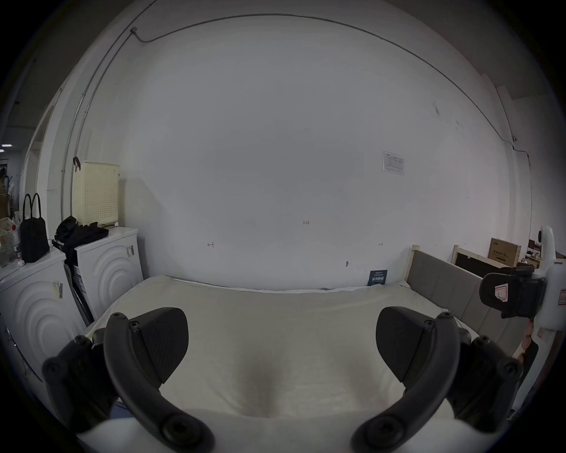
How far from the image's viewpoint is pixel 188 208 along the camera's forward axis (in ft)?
3.477

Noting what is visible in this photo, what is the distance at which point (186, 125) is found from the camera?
0.961 m

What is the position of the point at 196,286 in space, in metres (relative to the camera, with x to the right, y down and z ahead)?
(-0.566, 0.385, 0.960)

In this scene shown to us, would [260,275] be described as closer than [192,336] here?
No

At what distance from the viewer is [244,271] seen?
44.80 inches

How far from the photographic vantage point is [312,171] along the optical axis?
41.32 inches

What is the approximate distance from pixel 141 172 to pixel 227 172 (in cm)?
78.2

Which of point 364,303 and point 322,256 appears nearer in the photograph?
point 364,303

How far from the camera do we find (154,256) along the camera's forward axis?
110.5 cm

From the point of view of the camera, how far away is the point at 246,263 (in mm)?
1129

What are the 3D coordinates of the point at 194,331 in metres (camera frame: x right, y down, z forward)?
(-0.394, 0.461, 0.582)

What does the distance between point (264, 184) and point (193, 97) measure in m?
0.933

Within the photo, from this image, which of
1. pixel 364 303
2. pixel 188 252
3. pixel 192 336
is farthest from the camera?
pixel 188 252

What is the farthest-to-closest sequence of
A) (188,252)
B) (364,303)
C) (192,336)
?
(188,252)
(364,303)
(192,336)

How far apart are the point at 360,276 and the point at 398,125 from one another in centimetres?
128.9

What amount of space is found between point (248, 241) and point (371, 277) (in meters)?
0.992

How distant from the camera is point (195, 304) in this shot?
77.7cm

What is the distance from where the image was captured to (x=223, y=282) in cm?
114.9

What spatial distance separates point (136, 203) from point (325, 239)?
60.29 inches

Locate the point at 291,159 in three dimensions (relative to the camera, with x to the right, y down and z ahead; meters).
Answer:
(0.055, -0.441, 1.033)

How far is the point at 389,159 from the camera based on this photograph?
1058 mm

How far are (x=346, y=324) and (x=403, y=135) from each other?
144.7cm
